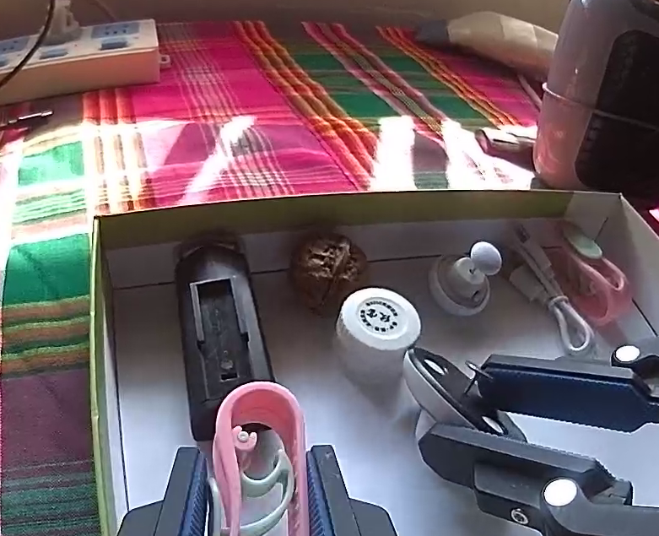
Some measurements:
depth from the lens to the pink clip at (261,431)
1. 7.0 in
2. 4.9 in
2.
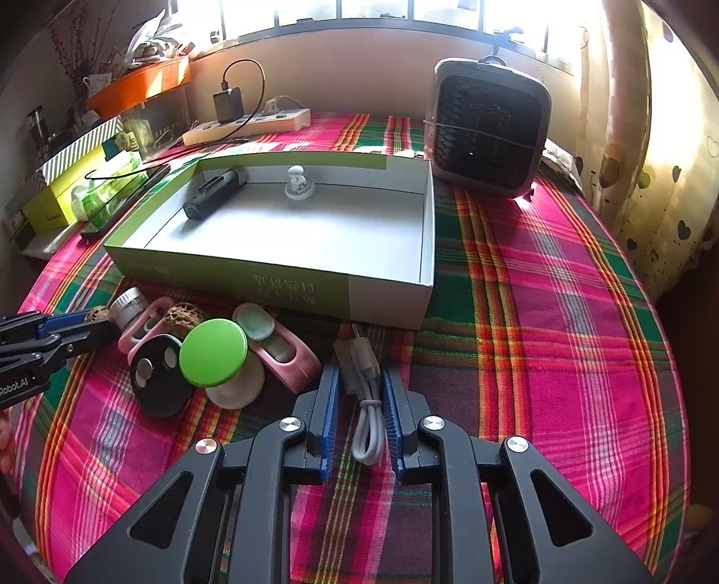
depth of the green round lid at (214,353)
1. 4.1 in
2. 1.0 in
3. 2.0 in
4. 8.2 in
1.
